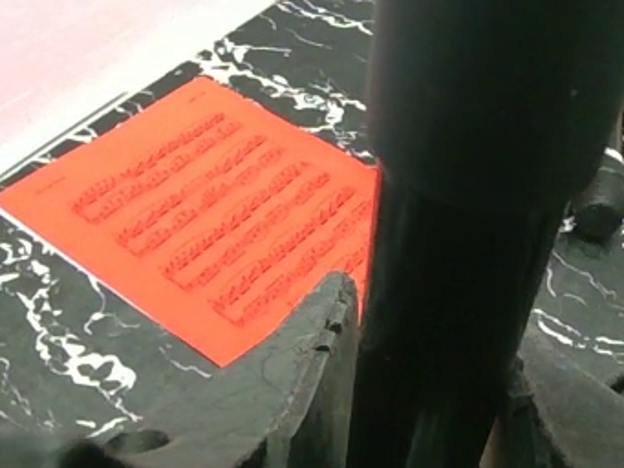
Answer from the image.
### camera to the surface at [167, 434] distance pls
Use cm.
7.9

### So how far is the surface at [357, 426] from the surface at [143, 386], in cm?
40.4

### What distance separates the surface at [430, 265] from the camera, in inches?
3.5

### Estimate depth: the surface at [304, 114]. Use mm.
684

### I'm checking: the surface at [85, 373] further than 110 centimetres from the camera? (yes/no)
No.

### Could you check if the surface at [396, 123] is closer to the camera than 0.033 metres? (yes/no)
No.

